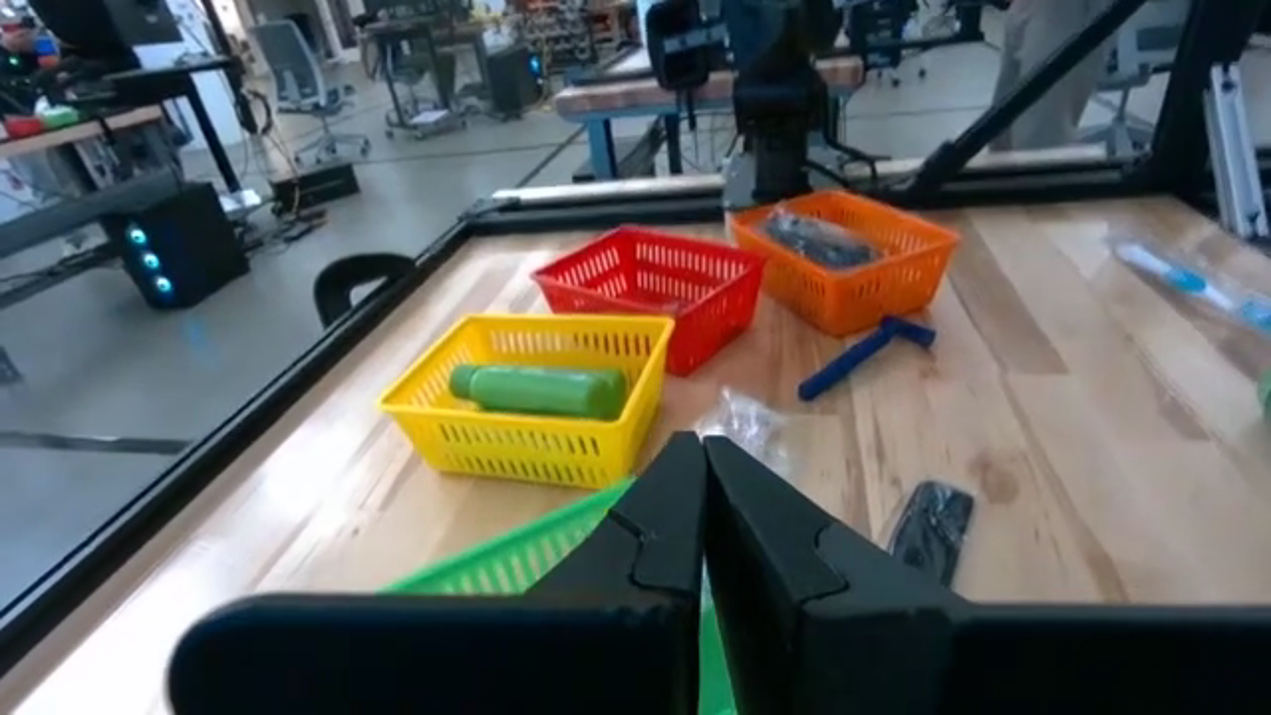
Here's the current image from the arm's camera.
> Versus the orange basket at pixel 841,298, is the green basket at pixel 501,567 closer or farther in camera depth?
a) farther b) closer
b
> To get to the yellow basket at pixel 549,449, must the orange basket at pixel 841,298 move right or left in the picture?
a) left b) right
a
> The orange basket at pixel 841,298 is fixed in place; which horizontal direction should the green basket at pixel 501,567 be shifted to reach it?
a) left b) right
b
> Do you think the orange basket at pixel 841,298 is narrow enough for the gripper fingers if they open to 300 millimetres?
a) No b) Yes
b
